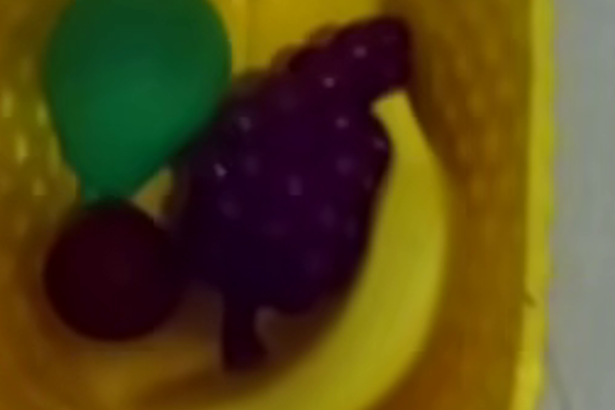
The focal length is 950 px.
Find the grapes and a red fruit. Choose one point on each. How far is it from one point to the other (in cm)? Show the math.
Grapes: pixel (294, 179), depth ~ 31.7 cm
Red fruit: pixel (108, 269), depth ~ 32.1 cm
Difference across the image ~ 7.2 cm
Depth difference = 32.1 - 31.7 = 0.4 cm
Straight-line distance = sqrt(difference across the image**2 + depth difference**2) = sqrt(7.2**2 + 0.4**2) = 7.2 cm
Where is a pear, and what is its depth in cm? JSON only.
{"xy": [133, 69], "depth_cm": 30.4}
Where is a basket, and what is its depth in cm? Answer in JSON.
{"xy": [511, 93], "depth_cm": 27.2}
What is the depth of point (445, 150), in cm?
32.1
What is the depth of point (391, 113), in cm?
32.9
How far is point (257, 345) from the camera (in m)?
0.325
